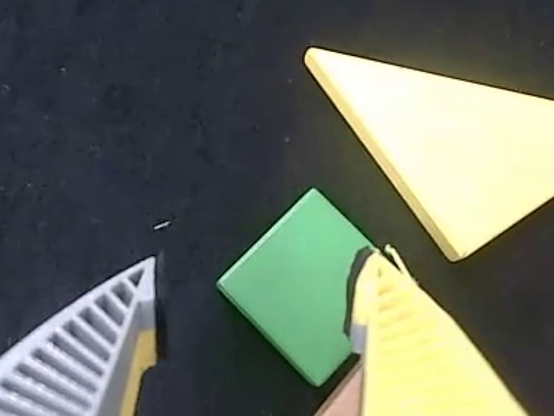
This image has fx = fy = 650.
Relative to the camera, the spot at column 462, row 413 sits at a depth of 9.5 centimeters.
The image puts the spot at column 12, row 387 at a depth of 9.1 centimeters.
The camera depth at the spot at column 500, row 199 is 17.7 centimeters.
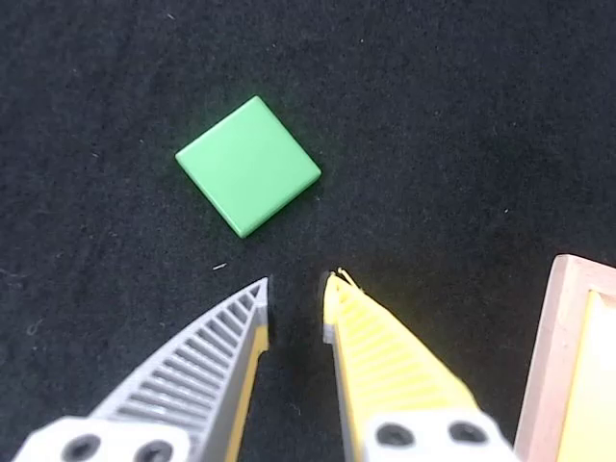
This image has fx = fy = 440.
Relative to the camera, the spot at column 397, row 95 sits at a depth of 16.1 centimeters.
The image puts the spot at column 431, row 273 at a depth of 15.3 centimeters.
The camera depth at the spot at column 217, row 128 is 14.6 centimeters.
